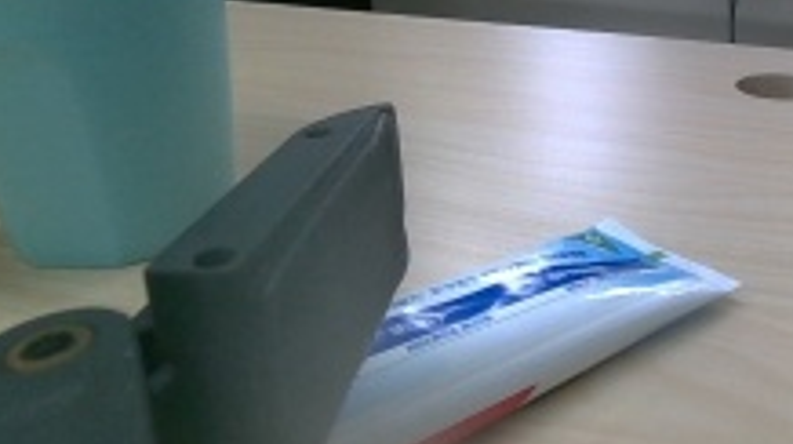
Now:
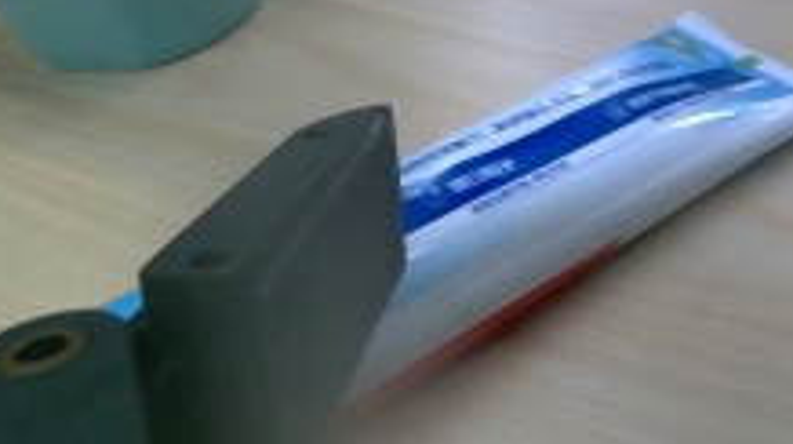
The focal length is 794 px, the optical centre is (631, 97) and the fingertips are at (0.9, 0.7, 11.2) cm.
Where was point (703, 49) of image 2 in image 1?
[618, 245]
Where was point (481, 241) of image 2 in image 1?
[413, 374]
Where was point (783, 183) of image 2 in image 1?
[680, 351]
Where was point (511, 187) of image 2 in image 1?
[442, 332]
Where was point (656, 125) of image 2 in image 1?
[570, 294]
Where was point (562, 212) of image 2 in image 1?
[485, 355]
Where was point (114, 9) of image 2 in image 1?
[106, 211]
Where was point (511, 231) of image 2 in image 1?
[439, 367]
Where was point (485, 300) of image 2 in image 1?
[412, 427]
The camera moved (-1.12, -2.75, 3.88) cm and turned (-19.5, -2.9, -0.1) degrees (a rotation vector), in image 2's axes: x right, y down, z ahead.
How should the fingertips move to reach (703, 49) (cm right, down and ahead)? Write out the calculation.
Match in image 1: (618, 245)
Lens distortion: small
Without the rotation = (618, 245) rotated by (19.5, 2.9, 0.1) degrees = (659, -28)
Disparity in y = -28 - 49 = -77 px
Pixels from centre = -28 - 97 = -125 px
Depth = (focal length * move down - pixels from centre * move ahead) / disparity = (794 * (-2.75) - (-125) * 3.88) / (-77) = (-2183.5 - (-485)) / (-77) = -1698.5 / (-77) = 22.1 cm
Right of the camera = (x - centre x) * depth / focal length = (703 - 631) * 22.1 / 794 = 2.0 cm
Down from the camera = (y - centre y) * depth / focal length = (49 - 97) * 22.1 / 794 = -1.3 cm
From the fingertips = (right, down, depth) - fingertips = (2.0, -1.3, 22.1) - (0.9, 0.7, 11.2) = (1.1, -2.0, 10.9) cm
If I closed now, would that point be between the fingertips? no
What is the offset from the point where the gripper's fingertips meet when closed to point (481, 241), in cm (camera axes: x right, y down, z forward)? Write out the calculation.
Match in image 1: (413, 374)
Lens distortion: small
Without the rotation = (413, 374) rotated by (19.5, 2.9, 0.1) degrees = (467, 91)
Disparity in y = 91 - 241 = -150 px
Pixels from centre = 91 - 97 = -6 px
Depth = (focal length * move down - pixels from centre * move ahead) / disparity = (794 * (-2.75) - (-6) * 3.88) / (-150) = (-2183.5 - (-23.28)) / (-150) = -2160.22 / (-150) = 14.4 cm
Right of the camera = (x - centre x) * depth / focal length = (481 - 631) * 14.4 / 794 = -2.7 cm
Down from the camera = (y - centre y) * depth / focal length = (241 - 97) * 14.4 / 794 = 2.6 cm
From the fingertips = (right, down, depth) - fingertips = (-2.7, 2.6, 14.4) - (0.9, 0.7, 11.2) = (-3.6, 1.9, 3.2) cm
If I closed now, would that point be between the fingertips? no
